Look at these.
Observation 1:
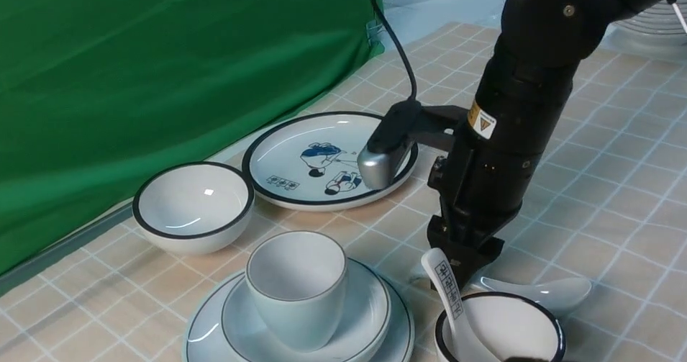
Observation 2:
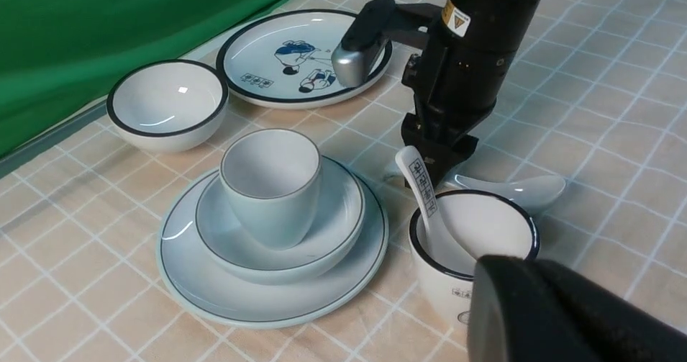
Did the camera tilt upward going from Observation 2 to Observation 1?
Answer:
yes
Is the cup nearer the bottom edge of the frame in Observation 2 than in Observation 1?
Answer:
no
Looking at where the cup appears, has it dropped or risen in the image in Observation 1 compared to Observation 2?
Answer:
dropped
